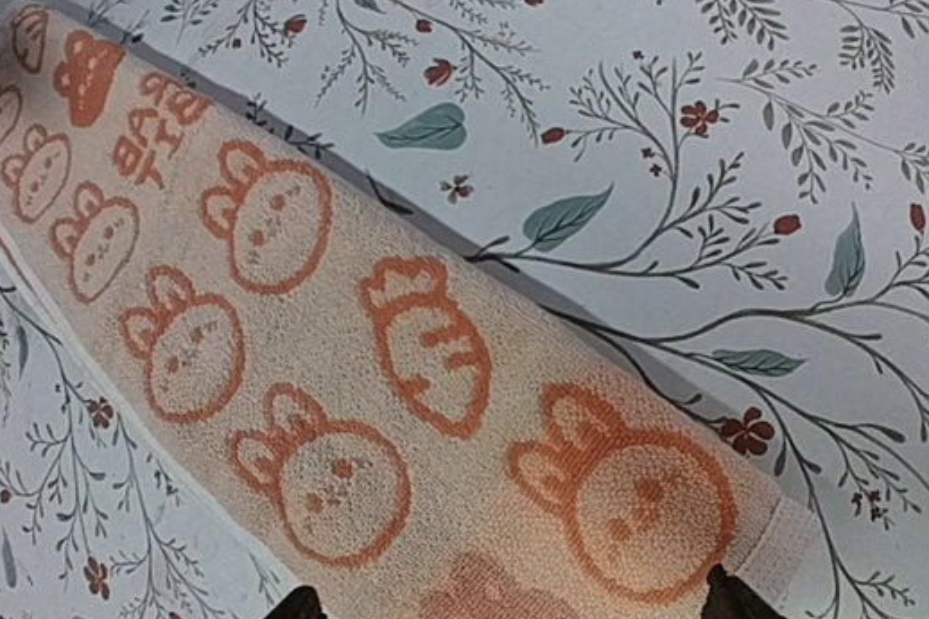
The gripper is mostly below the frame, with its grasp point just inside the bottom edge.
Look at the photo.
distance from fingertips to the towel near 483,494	86 millimetres
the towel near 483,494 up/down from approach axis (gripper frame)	down: 42 millimetres
